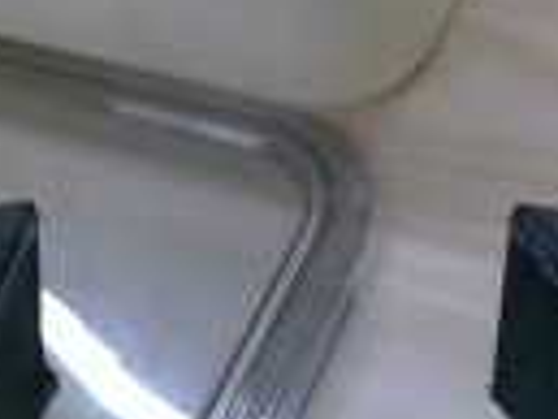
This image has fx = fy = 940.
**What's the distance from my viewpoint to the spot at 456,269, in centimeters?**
The range from the camera to the spot at 456,269 is 18.8 cm.

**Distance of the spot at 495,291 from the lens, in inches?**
Along the camera's viewing axis, the spot at 495,291 is 7.2 in out.

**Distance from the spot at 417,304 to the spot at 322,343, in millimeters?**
Between the spot at 322,343 and the spot at 417,304, the distance is 20 mm.

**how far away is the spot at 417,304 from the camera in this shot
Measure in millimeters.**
The distance between the lens and the spot at 417,304 is 185 mm.

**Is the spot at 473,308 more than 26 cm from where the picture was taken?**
No.

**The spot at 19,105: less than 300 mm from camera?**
Yes.

